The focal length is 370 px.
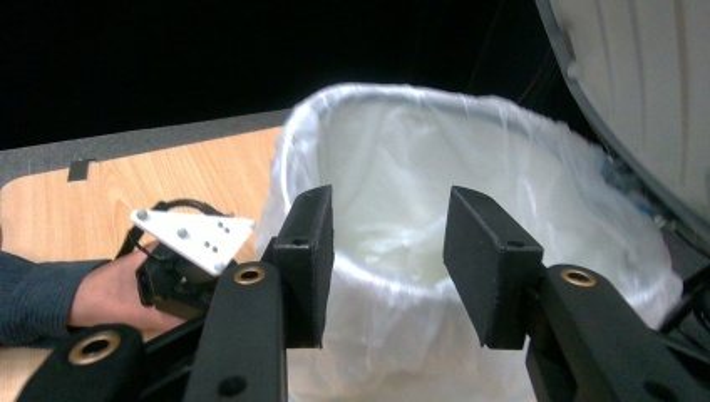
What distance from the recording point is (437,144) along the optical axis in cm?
30.2

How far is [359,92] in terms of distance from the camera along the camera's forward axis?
0.862ft

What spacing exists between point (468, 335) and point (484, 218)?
0.269 feet

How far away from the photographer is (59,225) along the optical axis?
43.6cm

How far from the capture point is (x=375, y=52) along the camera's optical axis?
164.4 centimetres

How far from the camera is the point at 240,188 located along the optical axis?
0.530 metres

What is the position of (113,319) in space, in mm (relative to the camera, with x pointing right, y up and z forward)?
(-206, -101, 308)

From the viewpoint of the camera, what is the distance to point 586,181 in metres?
0.225

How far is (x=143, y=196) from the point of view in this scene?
0.489m

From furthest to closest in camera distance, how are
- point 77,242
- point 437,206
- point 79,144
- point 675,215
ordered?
point 79,144, point 77,242, point 437,206, point 675,215

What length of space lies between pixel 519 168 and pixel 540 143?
0.081 ft

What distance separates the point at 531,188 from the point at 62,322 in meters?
0.396

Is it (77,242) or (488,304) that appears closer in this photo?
(488,304)

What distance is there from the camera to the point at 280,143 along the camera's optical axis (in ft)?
0.673

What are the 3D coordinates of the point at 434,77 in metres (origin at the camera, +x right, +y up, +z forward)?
(0.353, 0.540, 1.600)

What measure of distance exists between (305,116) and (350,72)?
1.535 meters

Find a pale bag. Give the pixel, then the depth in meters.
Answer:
[535,208], 0.271 meters

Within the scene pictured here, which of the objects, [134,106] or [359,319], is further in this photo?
[134,106]
